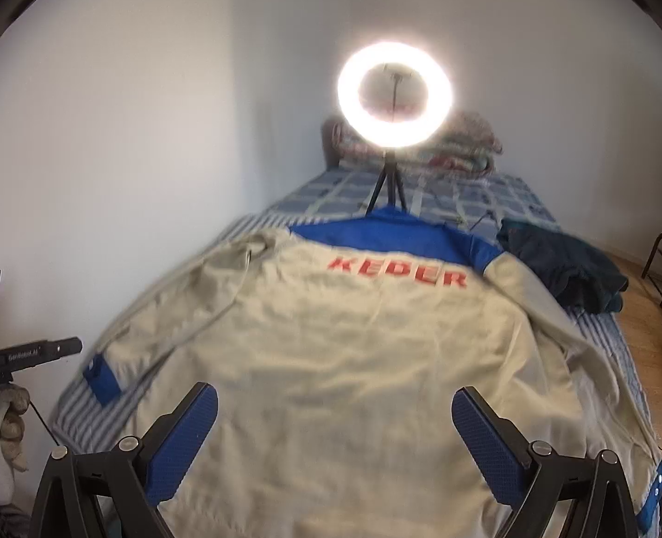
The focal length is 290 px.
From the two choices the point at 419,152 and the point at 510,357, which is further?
the point at 419,152

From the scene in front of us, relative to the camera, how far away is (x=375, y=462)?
0.230 m

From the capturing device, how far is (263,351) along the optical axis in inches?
14.33

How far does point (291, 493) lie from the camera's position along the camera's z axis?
20.6cm

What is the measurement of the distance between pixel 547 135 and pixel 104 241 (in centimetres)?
197.8

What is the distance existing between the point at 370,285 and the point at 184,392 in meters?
0.332

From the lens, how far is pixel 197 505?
7.43 inches

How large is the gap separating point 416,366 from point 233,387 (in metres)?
0.229

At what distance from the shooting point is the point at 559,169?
1224 mm

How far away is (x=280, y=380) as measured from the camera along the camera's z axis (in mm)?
317

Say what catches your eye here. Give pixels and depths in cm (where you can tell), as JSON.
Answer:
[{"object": "dark garment", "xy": [567, 263], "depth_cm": 40.9}, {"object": "lit ring light", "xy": [395, 103]}]

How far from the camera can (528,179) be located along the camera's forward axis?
1345 mm

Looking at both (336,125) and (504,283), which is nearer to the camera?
(504,283)

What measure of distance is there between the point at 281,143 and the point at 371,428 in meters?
0.984

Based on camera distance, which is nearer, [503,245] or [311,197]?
[503,245]

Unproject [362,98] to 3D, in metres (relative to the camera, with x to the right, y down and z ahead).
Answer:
(0.079, -0.437, 0.631)

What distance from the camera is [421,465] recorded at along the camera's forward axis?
8.71 inches

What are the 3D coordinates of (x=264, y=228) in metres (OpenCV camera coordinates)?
(-0.157, -0.098, 0.667)
